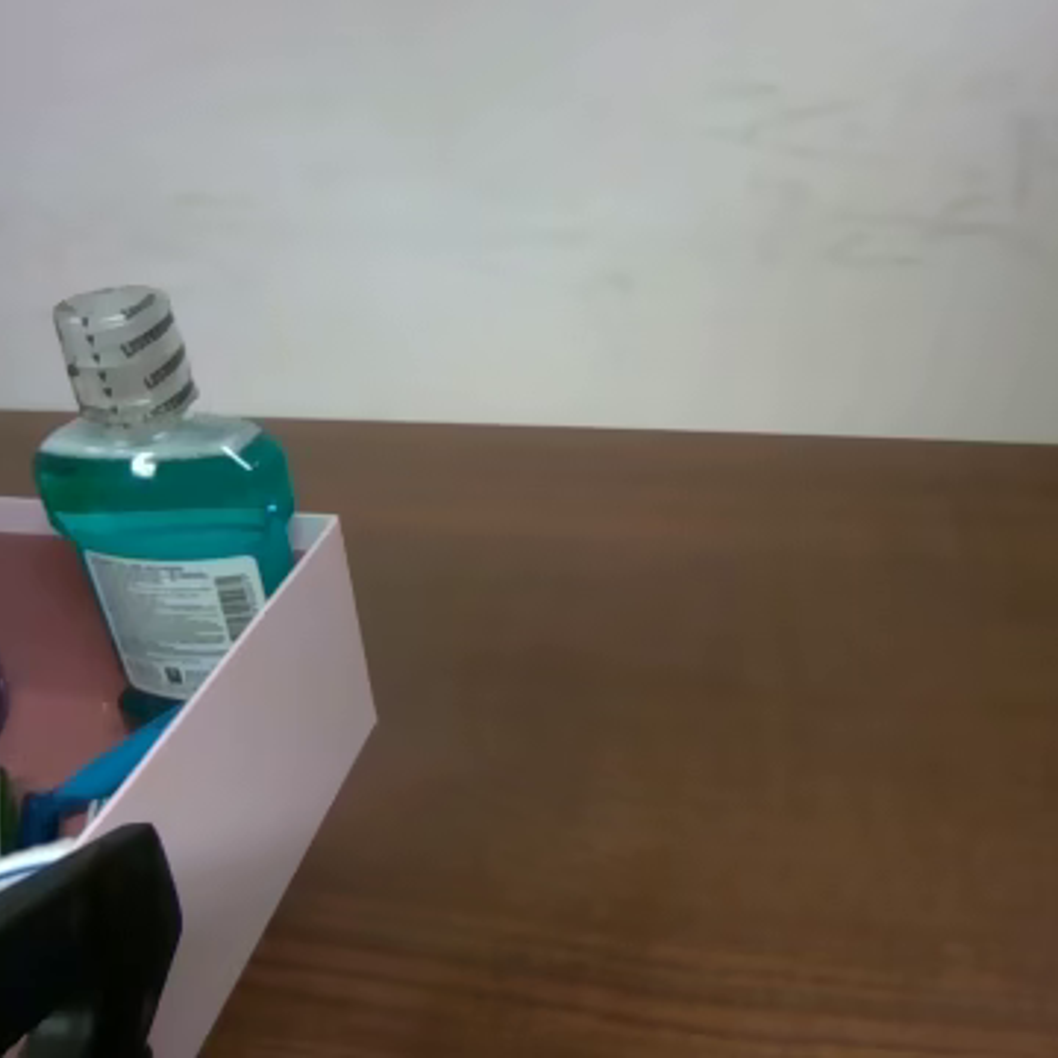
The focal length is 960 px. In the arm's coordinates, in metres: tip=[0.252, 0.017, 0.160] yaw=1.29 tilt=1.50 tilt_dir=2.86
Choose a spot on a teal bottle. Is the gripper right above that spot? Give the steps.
Teal bottle: pixel (157, 545)
Spot straight below the gripper: below the image
Error right in the image: about -0.147 m
Error up in the image: about 0.184 m
Image right, in the arm's axes = (cos(yaw), sin(yaw)) = (cos(1.29), sin(1.29)) = (0.277, 0.961)
Image up, in the arm's axes = (-sin(yaw), cos(yaw)) = (-0.961, 0.277)
Move = error right * image right + error up * image up = -0.147 * (0.277, 0.961) + 0.184 * (-0.961, 0.277) = (-0.218, -0.090) m
Goal = tip + move = (0.252, 0.017) + (-0.218, -0.090) = (0.034, -0.073) m
Length of the move = sqrt((-0.218)^2 + (-0.090)^2) = 0.236 m
Lined up (within 0.02 m)? 0.236 >= 0.02, so no
